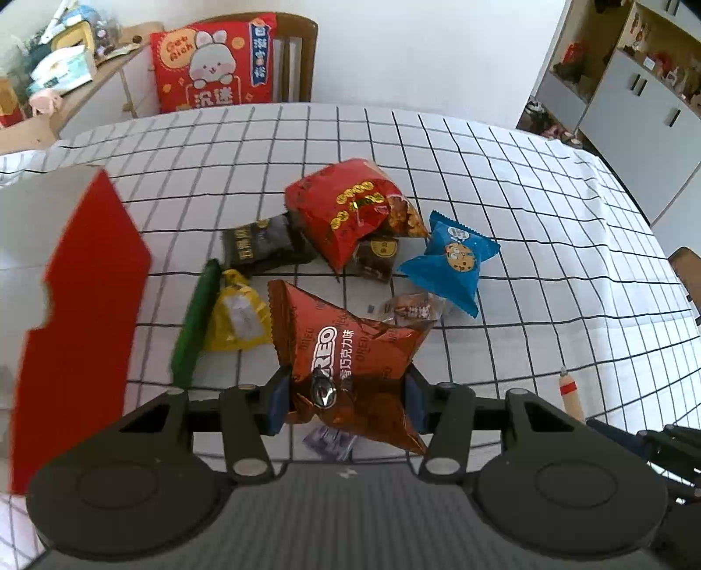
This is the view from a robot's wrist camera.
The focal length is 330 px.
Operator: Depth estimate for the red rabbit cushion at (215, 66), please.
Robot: The depth is 66.7 centimetres.
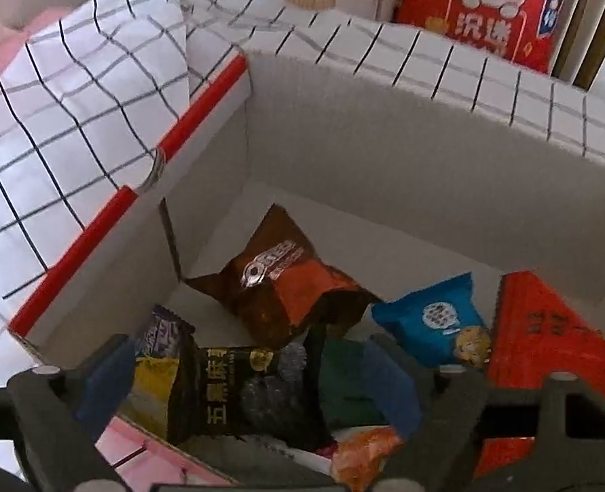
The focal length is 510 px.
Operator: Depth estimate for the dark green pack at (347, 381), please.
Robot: The depth is 23.7 centimetres.
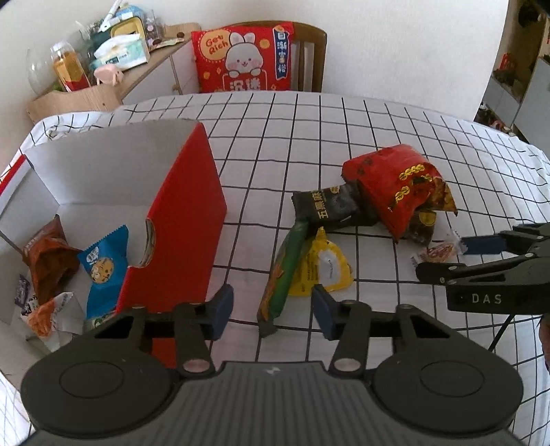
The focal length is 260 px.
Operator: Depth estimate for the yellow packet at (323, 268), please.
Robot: The depth is 18.4 centimetres.
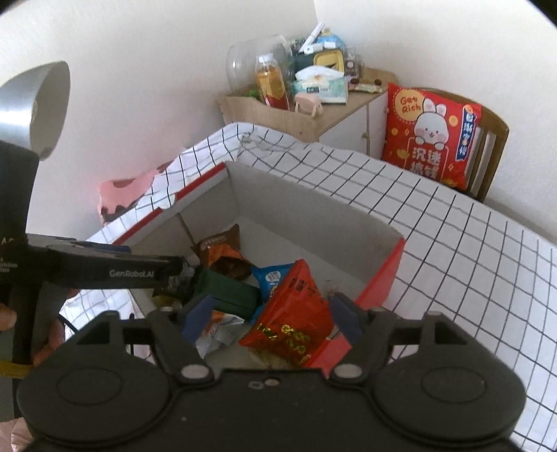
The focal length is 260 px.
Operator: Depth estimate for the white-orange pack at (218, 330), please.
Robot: The depth is 26.6 centimetres.
